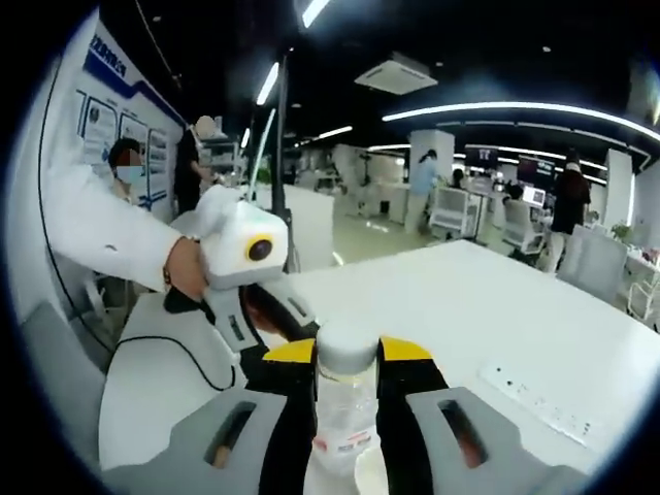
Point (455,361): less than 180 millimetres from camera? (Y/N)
N

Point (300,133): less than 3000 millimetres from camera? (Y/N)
N

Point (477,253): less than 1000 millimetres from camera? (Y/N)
Y

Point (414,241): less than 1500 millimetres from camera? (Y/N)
N

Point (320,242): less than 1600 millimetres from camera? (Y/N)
N

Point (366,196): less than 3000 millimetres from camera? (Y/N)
N

